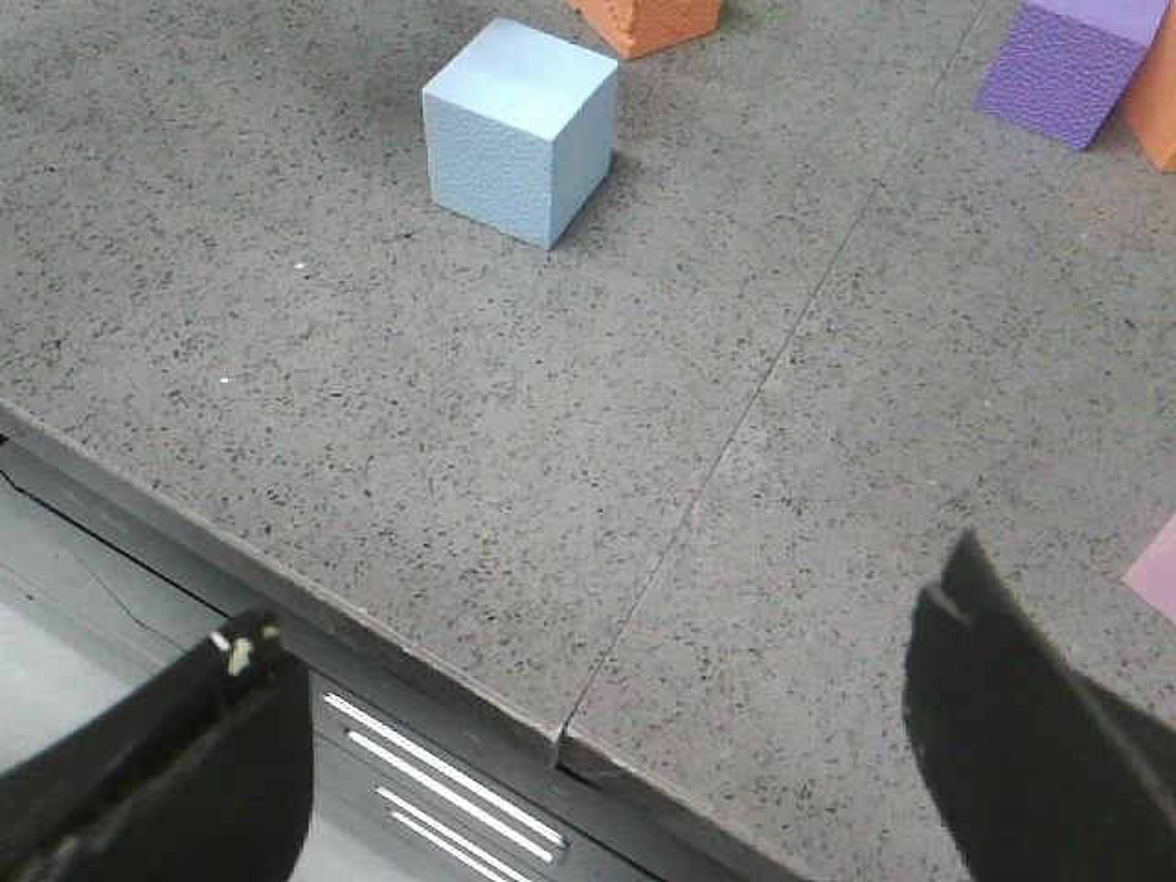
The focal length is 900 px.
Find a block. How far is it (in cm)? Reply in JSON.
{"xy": [520, 111], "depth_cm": 35.5}
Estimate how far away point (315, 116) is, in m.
0.43
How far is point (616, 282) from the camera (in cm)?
38.8
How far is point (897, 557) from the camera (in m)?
0.32
